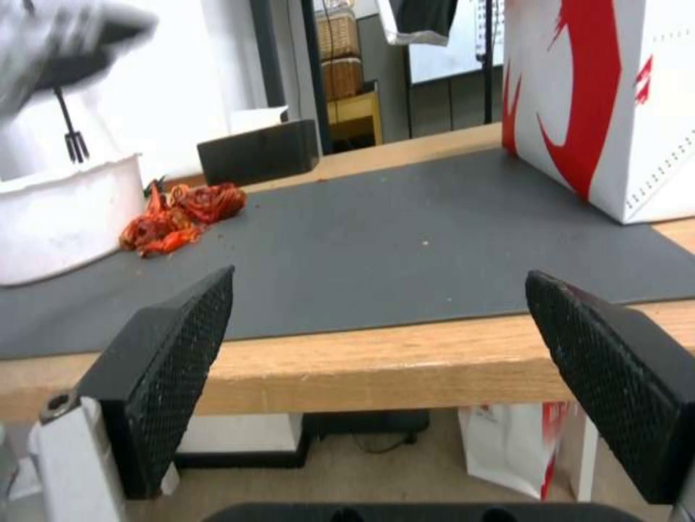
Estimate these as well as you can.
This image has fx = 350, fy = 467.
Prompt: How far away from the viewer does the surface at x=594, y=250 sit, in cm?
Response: about 23.7 centimetres

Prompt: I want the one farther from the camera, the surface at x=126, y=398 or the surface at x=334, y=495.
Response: the surface at x=334, y=495

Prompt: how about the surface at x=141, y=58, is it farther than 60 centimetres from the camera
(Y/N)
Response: Y

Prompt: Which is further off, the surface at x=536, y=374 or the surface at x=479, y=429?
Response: the surface at x=479, y=429

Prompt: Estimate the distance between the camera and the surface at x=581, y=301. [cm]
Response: about 9.4 centimetres

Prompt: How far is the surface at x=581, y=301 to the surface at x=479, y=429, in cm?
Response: about 100.8 centimetres

